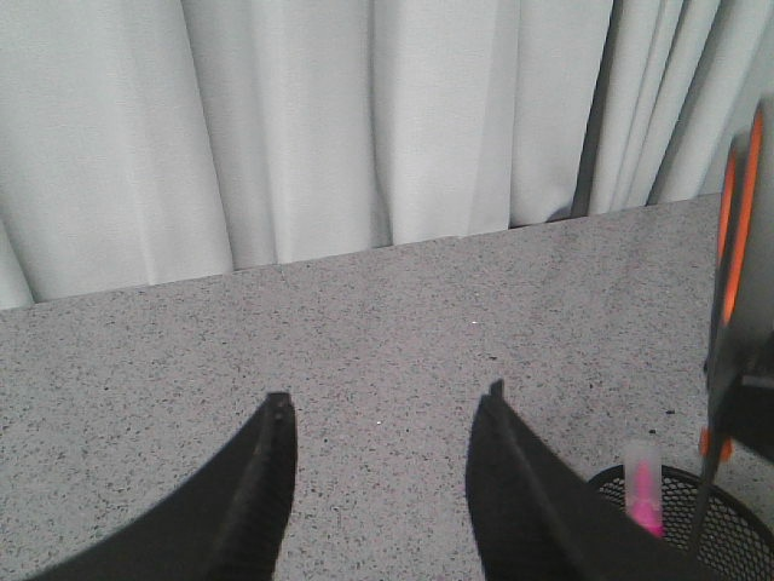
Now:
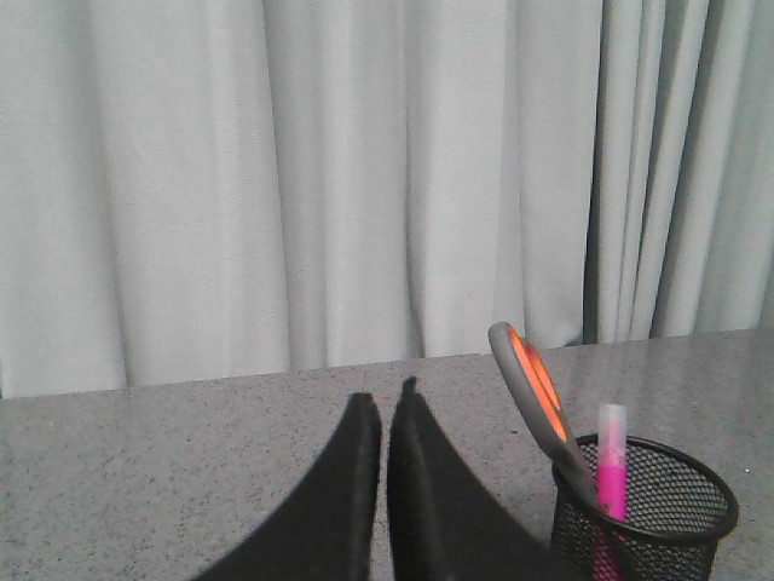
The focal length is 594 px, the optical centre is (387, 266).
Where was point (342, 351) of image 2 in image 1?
[294, 246]
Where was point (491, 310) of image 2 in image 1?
[473, 189]
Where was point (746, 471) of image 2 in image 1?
hidden
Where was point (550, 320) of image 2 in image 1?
[540, 187]
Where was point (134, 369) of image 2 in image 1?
[38, 277]
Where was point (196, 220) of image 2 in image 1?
[77, 97]
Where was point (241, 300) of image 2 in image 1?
[156, 201]
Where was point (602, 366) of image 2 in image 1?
[596, 251]
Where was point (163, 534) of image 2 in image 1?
[75, 541]
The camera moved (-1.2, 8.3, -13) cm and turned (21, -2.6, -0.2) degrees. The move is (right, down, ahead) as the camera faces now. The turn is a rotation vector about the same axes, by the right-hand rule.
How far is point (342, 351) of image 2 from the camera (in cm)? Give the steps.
In image 1: (294, 246)
Lens distortion: small
With the camera's turn undone = (294, 246) rotated by (-21, 2.6, 0.2) degrees = (317, 471)
Parallax in y = 471 − 351 = 120 px
Pixels from centre = 471 − 266 = 205 px
Depth = (focal length × move down − pixels from centre × move ahead) ÷ parallax = (594 × 8.3 − 205 × (-13)) ÷ 120 = (4930.2 − (-2665)) ÷ 120 = 7595.2 ÷ 120 = 63.3 cm
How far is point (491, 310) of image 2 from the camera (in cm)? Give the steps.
In image 1: (473, 189)
Lens distortion: small
With the camera's turn undone = (473, 189) rotated by (-21, 2.6, 0.2) degrees = (503, 411)
Parallax in y = 411 − 310 = 101 px
Pixels from centre = 411 − 266 = 145 px
Depth = (focal length × move down − pixels from centre × move ahead) ÷ parallax = (594 × 8.3 − 145 × (-13)) ÷ 101 = (4930.2 − (-1885)) ÷ 101 = 6815.2 ÷ 101 = 67.5 cm
